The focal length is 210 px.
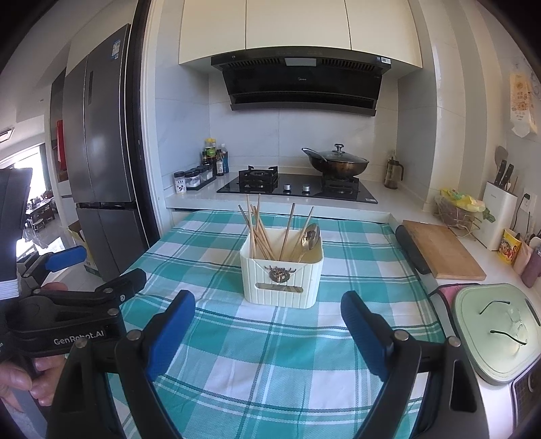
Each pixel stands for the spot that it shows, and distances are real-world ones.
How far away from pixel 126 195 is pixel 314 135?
114.6 centimetres

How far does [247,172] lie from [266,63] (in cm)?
62.1

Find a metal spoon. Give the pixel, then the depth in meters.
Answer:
[309, 236], 0.457 meters

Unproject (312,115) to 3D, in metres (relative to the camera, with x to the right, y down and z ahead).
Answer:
(0.278, -0.726, 1.115)

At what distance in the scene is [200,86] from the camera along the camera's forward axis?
101.5 centimetres

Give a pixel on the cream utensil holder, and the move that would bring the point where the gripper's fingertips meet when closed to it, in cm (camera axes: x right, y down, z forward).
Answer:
(282, 280), offset (2.9, 5.4, 26.1)

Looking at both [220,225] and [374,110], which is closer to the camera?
[220,225]

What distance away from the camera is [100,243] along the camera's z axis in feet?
3.80

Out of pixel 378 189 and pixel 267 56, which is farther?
pixel 378 189

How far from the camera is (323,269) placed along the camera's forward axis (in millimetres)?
539

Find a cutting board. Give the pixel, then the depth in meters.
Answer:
(443, 250), 0.448 meters

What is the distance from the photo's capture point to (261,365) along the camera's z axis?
30.5cm

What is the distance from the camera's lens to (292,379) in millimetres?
280

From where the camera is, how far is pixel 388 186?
42.97 inches

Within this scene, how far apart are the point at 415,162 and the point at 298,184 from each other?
65.7 centimetres

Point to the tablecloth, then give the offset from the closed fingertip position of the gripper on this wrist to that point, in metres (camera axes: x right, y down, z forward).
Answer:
[264,365], offset (-0.006, 0.188, 0.175)

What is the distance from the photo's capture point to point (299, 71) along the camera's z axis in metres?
0.84

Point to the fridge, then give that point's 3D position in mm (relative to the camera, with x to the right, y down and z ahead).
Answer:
(98, 162), at (-966, -408, 847)

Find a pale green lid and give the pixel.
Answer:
(497,328)

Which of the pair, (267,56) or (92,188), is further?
(92,188)

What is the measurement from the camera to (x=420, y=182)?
0.80m

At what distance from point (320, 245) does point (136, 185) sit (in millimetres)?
891

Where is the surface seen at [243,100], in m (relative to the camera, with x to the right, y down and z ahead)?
(-0.141, -0.798, 1.056)
